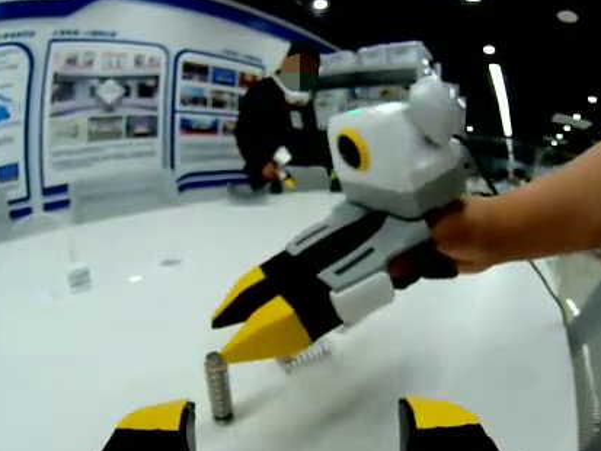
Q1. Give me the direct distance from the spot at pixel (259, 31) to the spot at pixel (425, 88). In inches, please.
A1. Roughly 121.7 inches

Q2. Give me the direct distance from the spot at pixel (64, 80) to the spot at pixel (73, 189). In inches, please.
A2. Roughly 50.8 inches

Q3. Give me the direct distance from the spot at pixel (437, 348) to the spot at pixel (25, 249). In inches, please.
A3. Roughly 34.4 inches

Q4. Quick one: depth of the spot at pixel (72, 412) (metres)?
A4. Roughly 0.156 metres

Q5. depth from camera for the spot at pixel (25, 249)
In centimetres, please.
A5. Roughly 54.2 centimetres

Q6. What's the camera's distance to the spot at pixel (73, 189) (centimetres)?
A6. Roughly 82.0 centimetres

